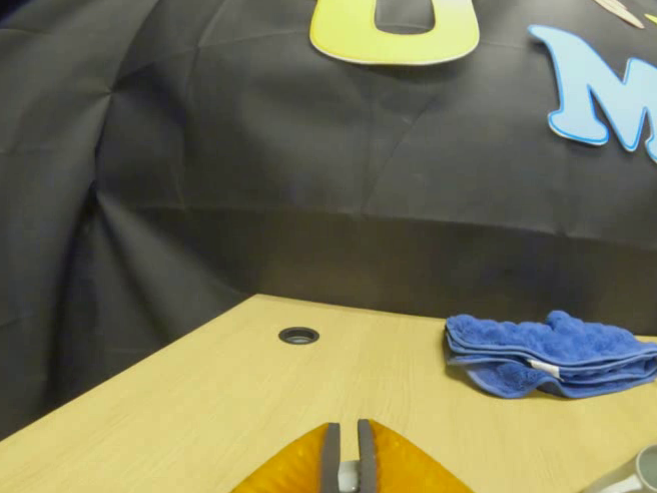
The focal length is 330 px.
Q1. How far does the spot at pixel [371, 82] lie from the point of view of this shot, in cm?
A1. I'd estimate 46.7 cm.

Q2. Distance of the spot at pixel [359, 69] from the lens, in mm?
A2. Roughly 466 mm from the viewpoint.

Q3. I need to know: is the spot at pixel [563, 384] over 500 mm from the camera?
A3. No

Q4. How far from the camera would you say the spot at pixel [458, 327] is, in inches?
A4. Around 14.7 in.

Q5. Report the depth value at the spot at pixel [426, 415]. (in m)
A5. About 0.247 m.

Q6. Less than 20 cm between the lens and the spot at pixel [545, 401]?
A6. No

